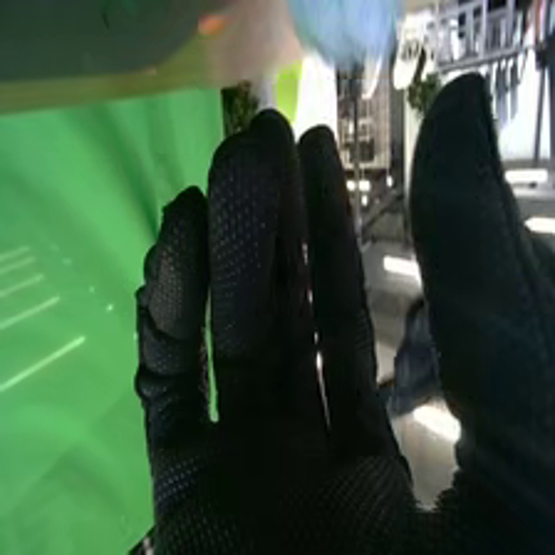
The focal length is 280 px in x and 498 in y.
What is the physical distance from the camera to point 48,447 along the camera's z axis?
1.01 m

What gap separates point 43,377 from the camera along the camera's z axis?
3.247 ft

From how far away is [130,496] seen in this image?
4.213ft

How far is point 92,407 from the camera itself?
1.12 metres

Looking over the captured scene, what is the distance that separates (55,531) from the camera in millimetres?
1055

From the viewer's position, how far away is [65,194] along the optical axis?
3.292ft

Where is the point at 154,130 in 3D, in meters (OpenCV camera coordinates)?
(-0.562, -0.368, 1.250)

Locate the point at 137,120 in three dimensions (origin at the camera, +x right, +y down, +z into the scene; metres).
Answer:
(-0.607, -0.373, 1.185)

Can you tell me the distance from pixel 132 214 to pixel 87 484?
650mm

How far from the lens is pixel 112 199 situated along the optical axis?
1127mm

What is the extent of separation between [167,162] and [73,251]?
17.39 inches

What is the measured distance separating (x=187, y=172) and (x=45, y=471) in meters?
0.88

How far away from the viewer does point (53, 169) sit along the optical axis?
0.97m

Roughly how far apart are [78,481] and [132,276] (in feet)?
1.64

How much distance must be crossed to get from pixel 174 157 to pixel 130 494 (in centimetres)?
90.7

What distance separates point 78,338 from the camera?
1.06m

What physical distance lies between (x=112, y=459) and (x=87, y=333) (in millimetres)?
344

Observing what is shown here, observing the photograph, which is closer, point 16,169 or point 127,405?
point 16,169

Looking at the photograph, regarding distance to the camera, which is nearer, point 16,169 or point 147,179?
point 16,169

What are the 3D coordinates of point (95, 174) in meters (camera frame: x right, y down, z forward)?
(-0.715, -0.220, 1.074)
